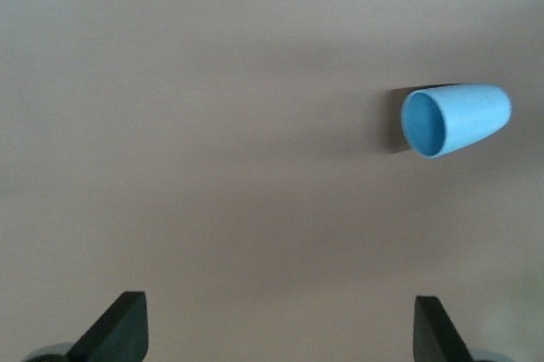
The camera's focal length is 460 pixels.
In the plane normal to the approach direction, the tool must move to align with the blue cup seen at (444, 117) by 150 mm right and 68 mm up.
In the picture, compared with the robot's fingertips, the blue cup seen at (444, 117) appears higher.
